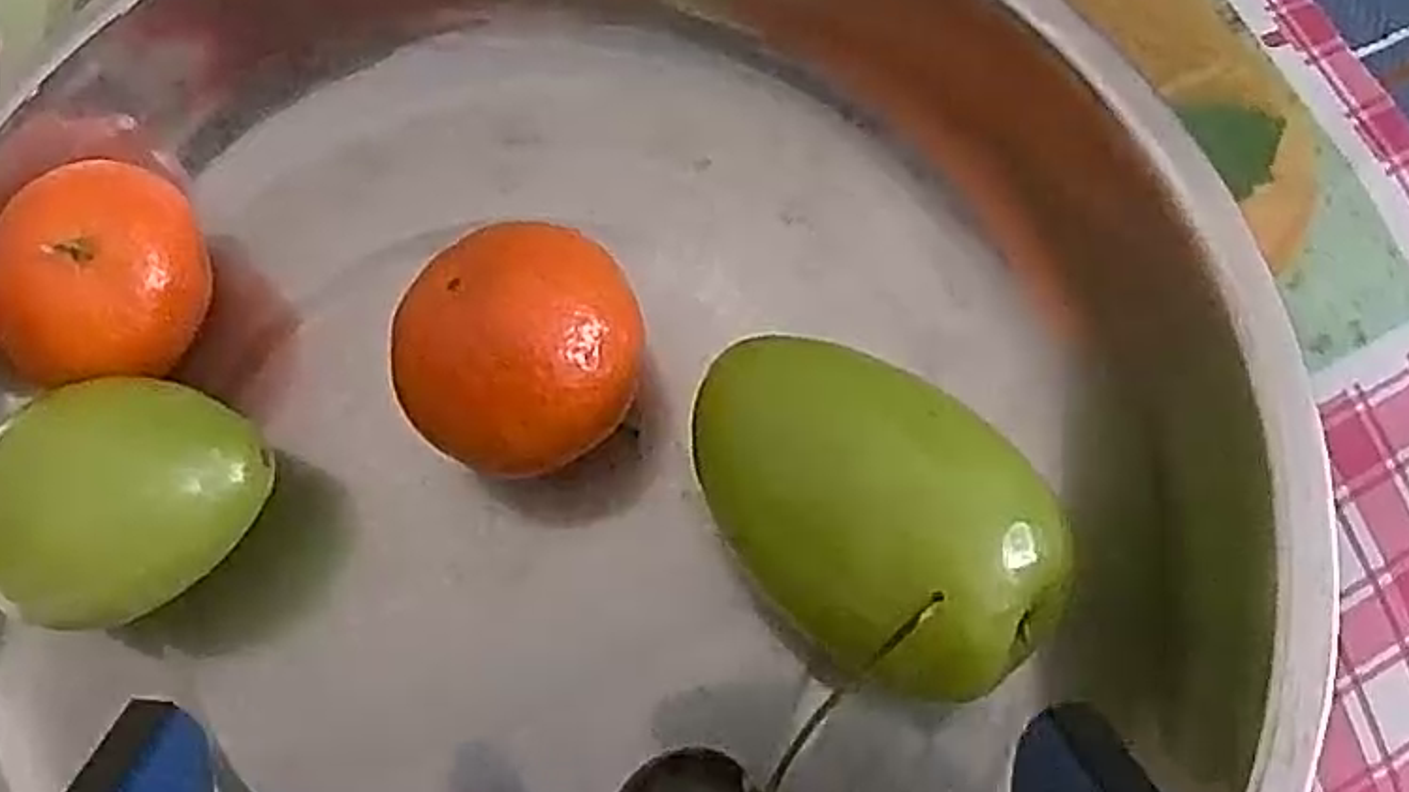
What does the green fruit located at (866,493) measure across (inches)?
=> About 1.4 in.
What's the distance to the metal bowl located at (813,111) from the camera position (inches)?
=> About 7.2 in.
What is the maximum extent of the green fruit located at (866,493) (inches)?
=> About 2.1 in.
